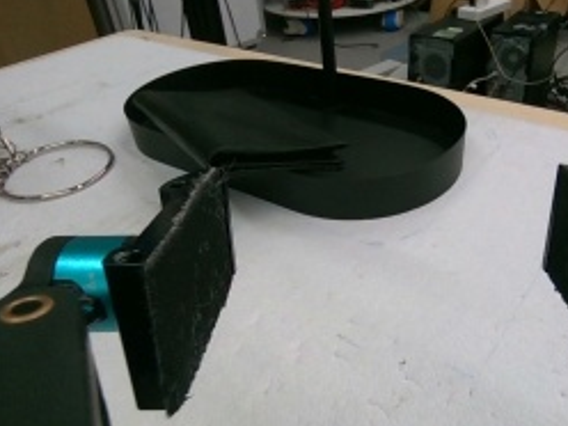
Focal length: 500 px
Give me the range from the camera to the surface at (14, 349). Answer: About 2.5in
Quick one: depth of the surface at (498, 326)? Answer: About 8.8in
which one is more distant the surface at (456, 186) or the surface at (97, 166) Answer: The surface at (97, 166)
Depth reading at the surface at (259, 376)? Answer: About 8.8in
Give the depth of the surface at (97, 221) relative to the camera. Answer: About 13.7in
